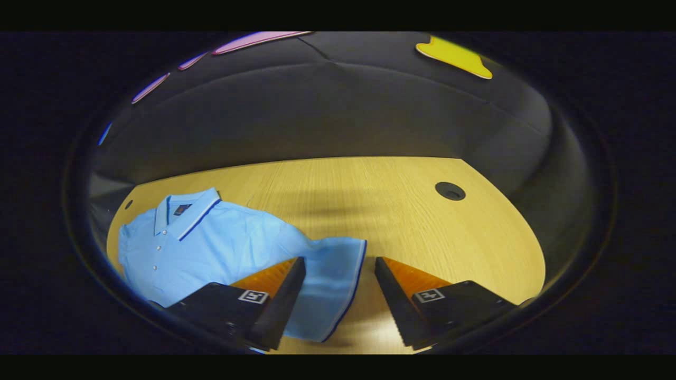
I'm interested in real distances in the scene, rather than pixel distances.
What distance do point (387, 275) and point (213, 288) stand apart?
0.402 feet

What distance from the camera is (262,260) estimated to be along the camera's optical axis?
16.3 cm

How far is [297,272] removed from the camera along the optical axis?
0.12 metres

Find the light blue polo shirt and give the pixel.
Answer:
(211, 247)

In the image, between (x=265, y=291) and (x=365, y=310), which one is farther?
(x=365, y=310)

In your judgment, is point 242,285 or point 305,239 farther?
point 305,239

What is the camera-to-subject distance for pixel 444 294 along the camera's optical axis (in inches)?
2.50

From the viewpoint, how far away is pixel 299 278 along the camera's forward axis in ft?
0.41

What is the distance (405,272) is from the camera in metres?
0.11

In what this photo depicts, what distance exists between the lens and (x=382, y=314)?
122 mm

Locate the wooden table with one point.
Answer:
(422,232)

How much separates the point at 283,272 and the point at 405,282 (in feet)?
0.30

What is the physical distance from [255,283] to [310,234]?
130 mm

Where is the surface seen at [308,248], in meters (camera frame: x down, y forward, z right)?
(0.070, 0.180, -0.035)

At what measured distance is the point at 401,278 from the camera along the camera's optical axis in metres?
0.10

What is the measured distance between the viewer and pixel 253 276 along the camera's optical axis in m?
0.10

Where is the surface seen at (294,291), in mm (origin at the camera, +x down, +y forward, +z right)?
(87, 110, -35)

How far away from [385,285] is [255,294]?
0.09 m

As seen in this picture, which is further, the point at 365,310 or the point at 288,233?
the point at 288,233
